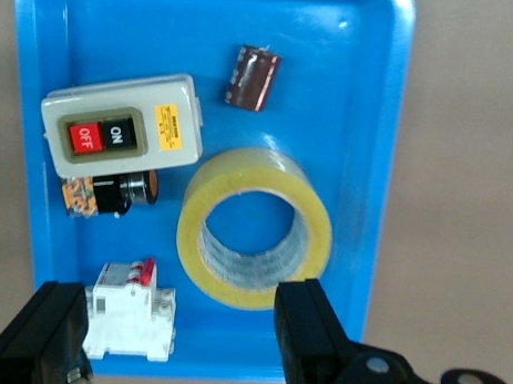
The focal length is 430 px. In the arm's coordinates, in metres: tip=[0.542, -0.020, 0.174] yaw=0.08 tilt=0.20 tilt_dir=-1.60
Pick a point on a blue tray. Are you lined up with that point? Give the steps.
Blue tray: at (102, 16)
Where the gripper would land: (199, 155)
Gap right in the picture ≈ -0.068 m
Gap up in the picture ≈ 0.107 m
Picture right, in the arm's axes = (cos(yaw), sin(yaw)) = (cos(0.08), sin(0.08)) = (0.997, 0.080)
Picture up, in the arm's axes = (-sin(yaw), cos(yaw)) = (-0.080, 0.997)
Move = gap right * picture right + gap up * picture up = -0.068 * (0.997, 0.080) + 0.107 * (-0.080, 0.997) = (-0.076, 0.101) m
Target = tip + move = (0.542, -0.020) + (-0.076, 0.101) = (0.466, 0.081) m
Length of the move = sqrt((-0.076)^2 + 0.101^2) = 0.126 m
Lined up (within 0.02 m)? 0.126 >= 0.02, so no
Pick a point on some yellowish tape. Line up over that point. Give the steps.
Yellowish tape: at (240, 280)
Where the gripper would land: (199, 155)
Gap right in the picture ≈ 0.030 m
Gap up in the picture ≈ -0.088 m
Picture right, in the arm's axes = (cos(yaw), sin(yaw)) = (cos(0.08), sin(0.08)) = (0.997, 0.080)
Picture up, in the arm's axes = (-sin(yaw), cos(yaw)) = (-0.080, 0.997)
Move = gap right * picture right + gap up * picture up = 0.030 * (0.997, 0.080) + (-0.088) * (-0.080, 0.997) = (0.037, -0.085) m
Target = tip + move = (0.542, -0.020) + (0.037, -0.085) = (0.579, -0.105) m
Length of the move = sqrt(0.037^2 + (-0.085)^2) = 0.093 m
Lined up to begin with (within 0.02 m)? 0.093 >= 0.02, so no
